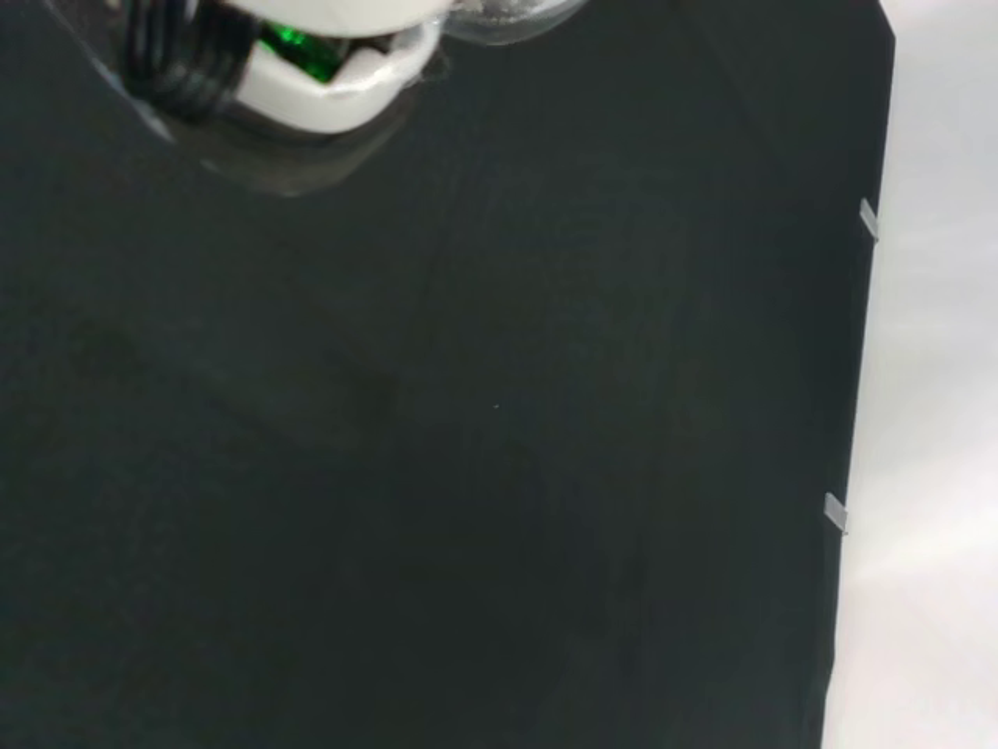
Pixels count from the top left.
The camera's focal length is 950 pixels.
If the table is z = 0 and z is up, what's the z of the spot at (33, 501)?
It's 0.000 meters up.
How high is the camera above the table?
The camera is at 0.303 meters.
